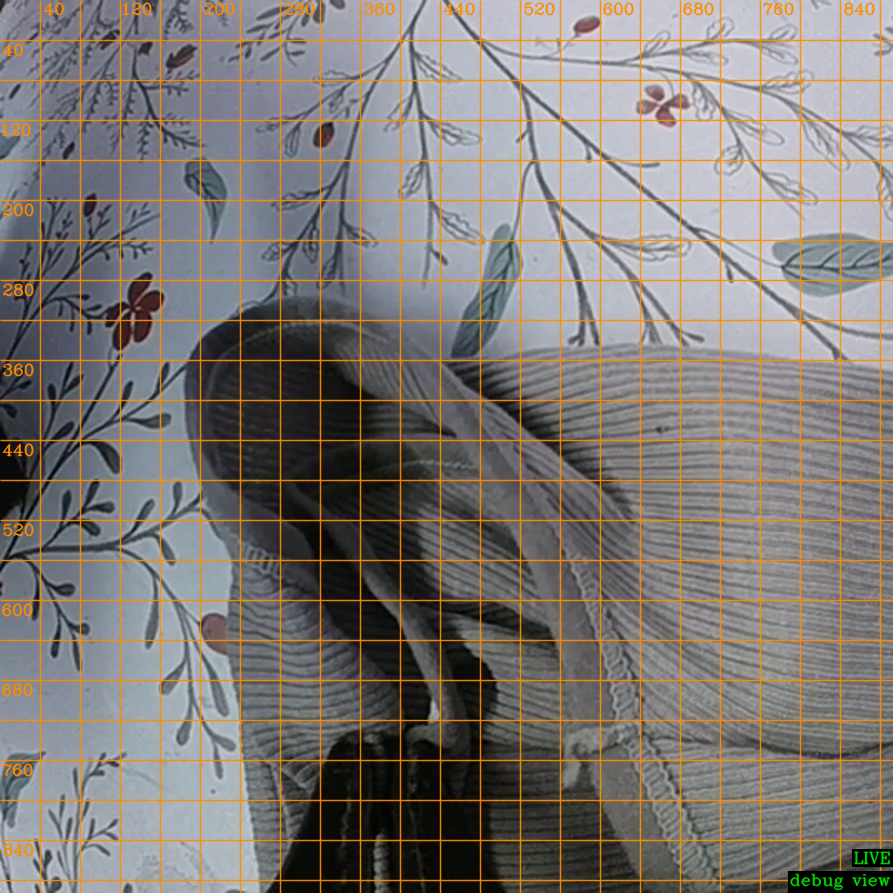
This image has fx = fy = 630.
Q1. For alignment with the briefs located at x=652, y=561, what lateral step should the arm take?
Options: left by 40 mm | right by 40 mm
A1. right by 40 mm

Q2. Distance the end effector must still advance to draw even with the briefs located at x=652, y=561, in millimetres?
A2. 8 mm.

